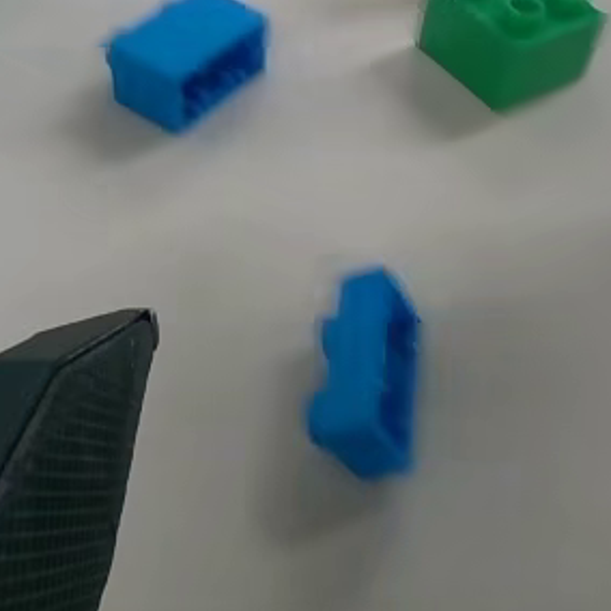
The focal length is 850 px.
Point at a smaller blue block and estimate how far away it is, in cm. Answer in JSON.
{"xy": [364, 375], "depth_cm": 12.8}
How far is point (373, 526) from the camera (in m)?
0.125
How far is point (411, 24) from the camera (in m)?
0.217
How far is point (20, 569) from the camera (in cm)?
6.5
